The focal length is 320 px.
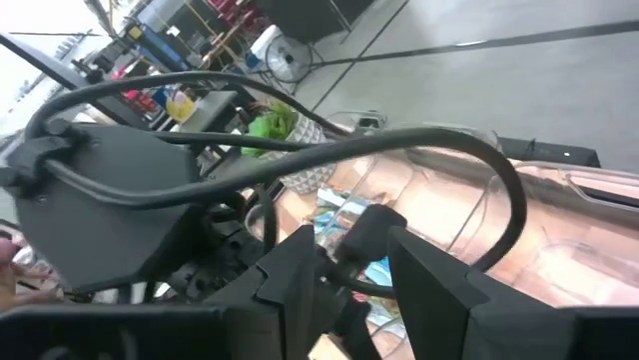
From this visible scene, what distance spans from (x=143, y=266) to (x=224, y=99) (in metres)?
1.14

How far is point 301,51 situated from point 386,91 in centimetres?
195.0

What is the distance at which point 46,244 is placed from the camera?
12.4cm

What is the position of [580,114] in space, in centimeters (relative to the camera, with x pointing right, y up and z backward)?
(116.2, 30.2, -143.5)

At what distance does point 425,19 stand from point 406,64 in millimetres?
681

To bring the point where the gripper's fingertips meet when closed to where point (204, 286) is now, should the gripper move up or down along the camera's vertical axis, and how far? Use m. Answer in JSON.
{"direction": "down", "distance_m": 0.040}

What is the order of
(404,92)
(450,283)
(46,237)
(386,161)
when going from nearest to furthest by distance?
1. (450,283)
2. (46,237)
3. (386,161)
4. (404,92)

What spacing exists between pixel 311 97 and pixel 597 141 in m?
2.78

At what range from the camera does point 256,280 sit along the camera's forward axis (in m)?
0.07

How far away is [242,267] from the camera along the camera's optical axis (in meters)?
0.19

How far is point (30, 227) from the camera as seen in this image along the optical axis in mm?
126

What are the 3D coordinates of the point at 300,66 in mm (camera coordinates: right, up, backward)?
(-254, 1448, -4063)

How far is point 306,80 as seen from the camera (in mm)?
4120

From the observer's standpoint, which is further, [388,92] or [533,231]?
[388,92]

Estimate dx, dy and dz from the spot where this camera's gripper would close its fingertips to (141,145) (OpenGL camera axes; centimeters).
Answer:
(-8.6, 3.4, -2.8)

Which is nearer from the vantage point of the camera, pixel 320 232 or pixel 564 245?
pixel 564 245

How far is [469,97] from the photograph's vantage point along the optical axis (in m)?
1.99

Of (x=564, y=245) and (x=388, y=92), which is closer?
(x=564, y=245)

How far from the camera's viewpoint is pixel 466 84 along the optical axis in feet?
6.81

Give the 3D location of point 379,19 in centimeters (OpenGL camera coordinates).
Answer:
(70.7, 192.8, -383.3)

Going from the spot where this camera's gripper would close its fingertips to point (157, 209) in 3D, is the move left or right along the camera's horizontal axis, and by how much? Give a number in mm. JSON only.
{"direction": "left", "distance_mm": 76}

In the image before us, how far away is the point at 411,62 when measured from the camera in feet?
8.90

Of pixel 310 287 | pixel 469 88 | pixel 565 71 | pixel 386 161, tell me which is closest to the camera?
pixel 310 287

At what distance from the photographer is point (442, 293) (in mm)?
68

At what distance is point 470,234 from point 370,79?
2.83 meters

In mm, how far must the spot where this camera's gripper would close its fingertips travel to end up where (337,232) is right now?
394

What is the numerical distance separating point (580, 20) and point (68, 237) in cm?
244.0
